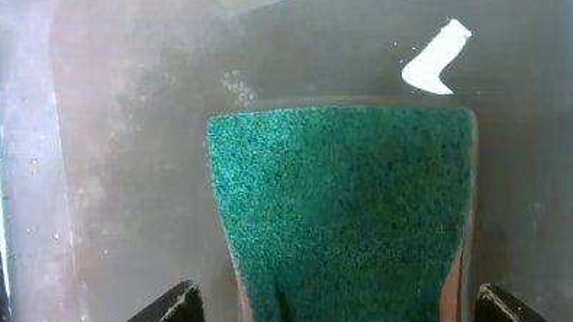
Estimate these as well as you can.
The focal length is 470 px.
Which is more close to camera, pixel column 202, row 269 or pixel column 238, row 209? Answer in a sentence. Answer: That's pixel column 238, row 209.
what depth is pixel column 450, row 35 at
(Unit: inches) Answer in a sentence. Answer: It's about 4.5 in away.
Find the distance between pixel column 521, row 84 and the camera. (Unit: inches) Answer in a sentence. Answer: The camera is 4.4 in from pixel column 521, row 84.
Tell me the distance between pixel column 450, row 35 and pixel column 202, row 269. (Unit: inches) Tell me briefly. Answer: Roughly 3.5 in.
